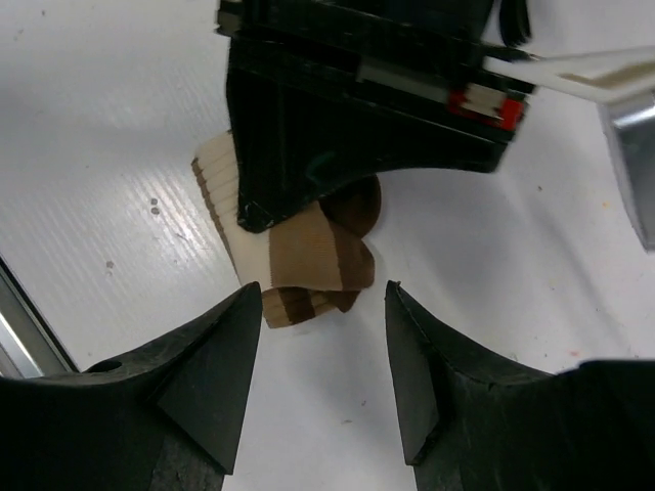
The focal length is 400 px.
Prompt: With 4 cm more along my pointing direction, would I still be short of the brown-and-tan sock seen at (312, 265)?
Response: Nope

